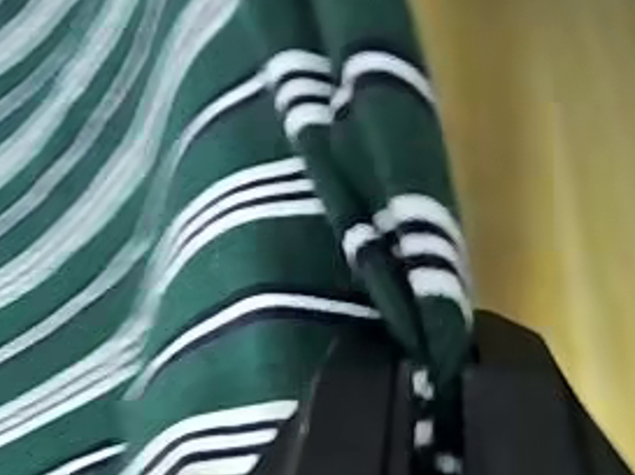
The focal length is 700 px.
The range from the camera to the surface at [377, 192] is 8.1 cm.
The range from the camera to the surface at [450, 334] is 7.5 cm.
The surface at [217, 71] lies at roughly 13.7 cm from the camera.
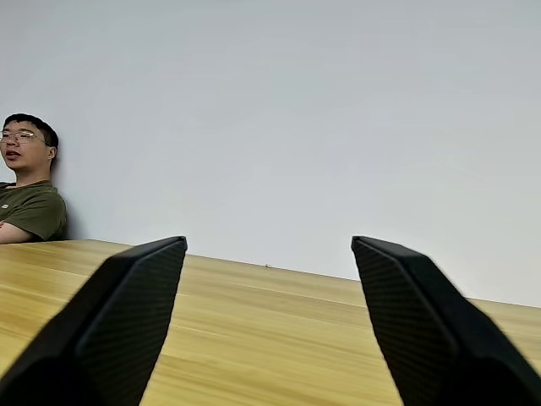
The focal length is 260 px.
The range from the camera to the surface at [10, 157] is 88.8 cm.
The range from the camera to the surface at [13, 227] is 78.7 cm.
The surface at [26, 46] lies at roughly 99.2 cm from the camera.
